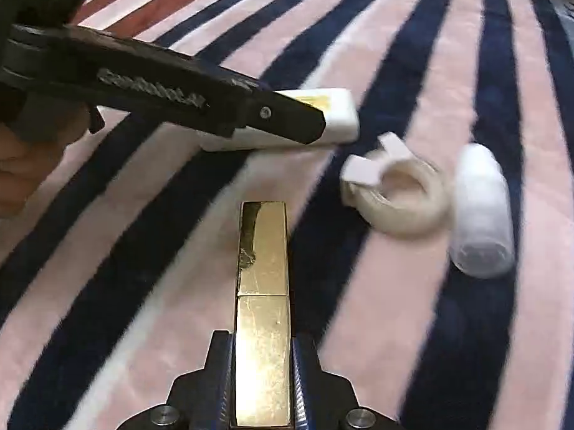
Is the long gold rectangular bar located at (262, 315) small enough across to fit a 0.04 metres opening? yes
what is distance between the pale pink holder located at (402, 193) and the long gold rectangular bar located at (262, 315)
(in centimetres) about 8.5 centimetres
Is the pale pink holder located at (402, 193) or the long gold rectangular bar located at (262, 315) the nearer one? the long gold rectangular bar
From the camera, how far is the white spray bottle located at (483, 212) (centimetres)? about 12.9 centimetres
